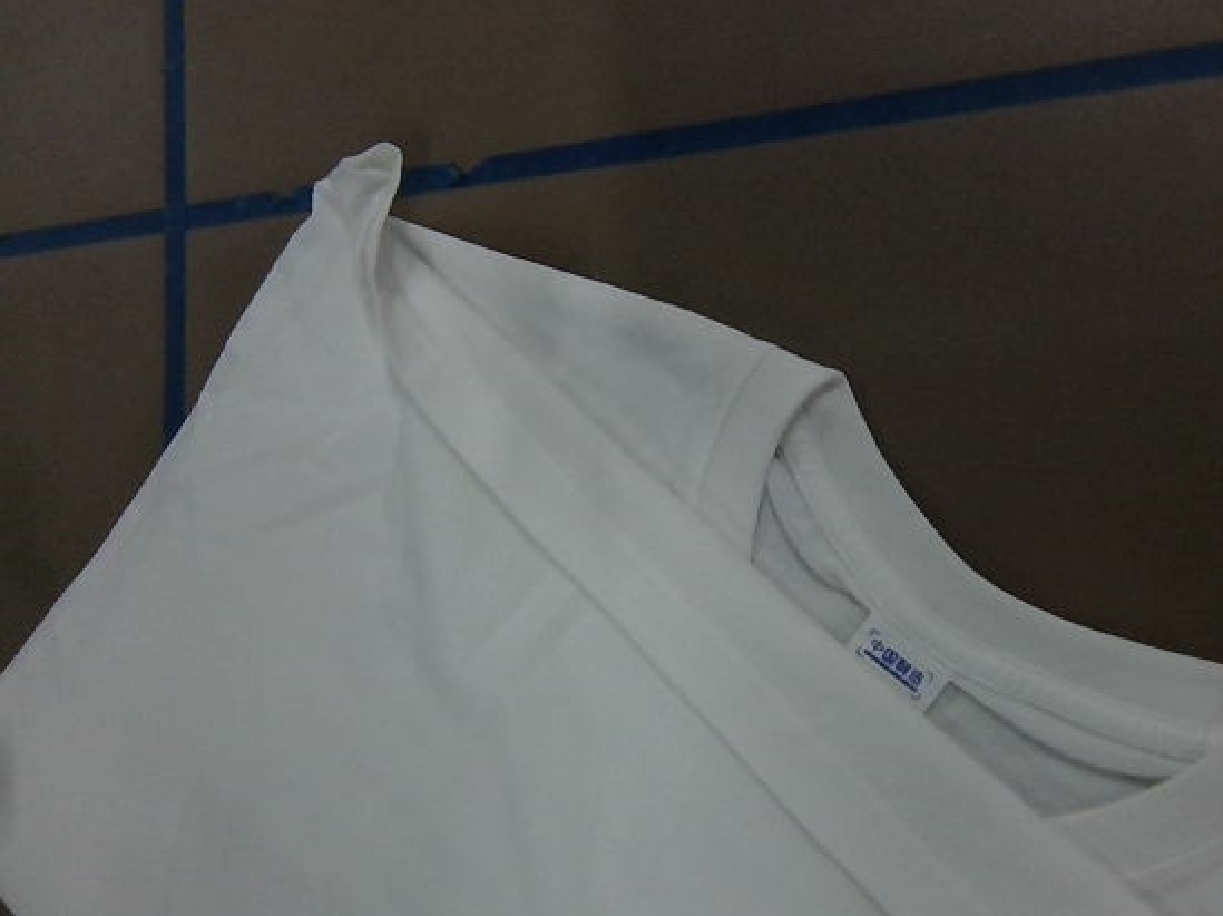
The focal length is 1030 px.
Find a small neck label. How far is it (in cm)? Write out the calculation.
Location: (894, 656)
Edge pixels: (860, 629), (940, 690)
Apparent size = √((940 − 860)² + (690 − 629)²) = 101 px
Physical size ≈ 2.9 cm
Depth = focal length × physical size / apparent size = 1030 × 2.9 / 101 = 29.6 cm
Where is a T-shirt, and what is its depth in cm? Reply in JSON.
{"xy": [522, 645], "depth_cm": 34.4}
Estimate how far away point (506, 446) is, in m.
0.346
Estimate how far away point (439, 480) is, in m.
0.354
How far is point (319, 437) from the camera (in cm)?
36.8
